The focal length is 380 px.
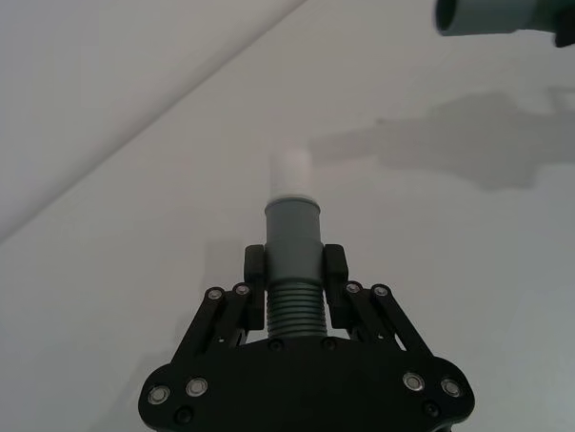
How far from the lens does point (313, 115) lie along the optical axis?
0.322m

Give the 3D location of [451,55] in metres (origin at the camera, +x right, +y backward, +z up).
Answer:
(0.150, -0.341, 0.146)

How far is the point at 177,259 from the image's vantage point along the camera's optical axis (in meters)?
0.271

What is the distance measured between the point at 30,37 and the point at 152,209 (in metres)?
0.141

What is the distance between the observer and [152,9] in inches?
11.80

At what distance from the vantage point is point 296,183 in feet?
0.535

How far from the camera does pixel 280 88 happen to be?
34.7 cm

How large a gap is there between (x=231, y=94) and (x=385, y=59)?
146 mm

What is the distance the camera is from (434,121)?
302mm

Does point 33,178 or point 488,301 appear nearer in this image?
point 488,301

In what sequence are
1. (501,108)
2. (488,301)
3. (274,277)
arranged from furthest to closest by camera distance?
(501,108) > (488,301) > (274,277)

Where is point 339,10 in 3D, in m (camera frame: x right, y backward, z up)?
(0.055, -0.394, 0.217)

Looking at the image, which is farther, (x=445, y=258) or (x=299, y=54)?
(x=299, y=54)

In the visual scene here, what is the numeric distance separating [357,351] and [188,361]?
48 mm

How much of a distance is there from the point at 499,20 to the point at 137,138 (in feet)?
0.951

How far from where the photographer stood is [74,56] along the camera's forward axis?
10.78 inches

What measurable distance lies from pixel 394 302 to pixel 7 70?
0.927 ft

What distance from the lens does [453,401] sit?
0.092m

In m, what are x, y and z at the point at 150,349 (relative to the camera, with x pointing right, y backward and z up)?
(-0.088, -0.239, -0.086)

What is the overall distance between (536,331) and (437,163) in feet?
0.417

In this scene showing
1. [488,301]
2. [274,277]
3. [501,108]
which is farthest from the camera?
[501,108]

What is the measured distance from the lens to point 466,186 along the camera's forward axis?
0.869 ft

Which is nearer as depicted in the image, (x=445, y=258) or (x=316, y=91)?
(x=445, y=258)
